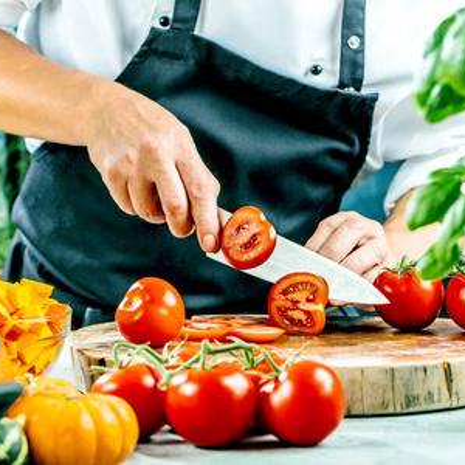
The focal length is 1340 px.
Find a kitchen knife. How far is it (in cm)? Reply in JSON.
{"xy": [310, 264], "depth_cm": 127.9}
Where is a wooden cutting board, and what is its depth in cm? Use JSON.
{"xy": [363, 365], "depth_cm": 108.2}
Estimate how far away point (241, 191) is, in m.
1.422
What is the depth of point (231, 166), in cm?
141.6
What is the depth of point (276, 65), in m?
1.429
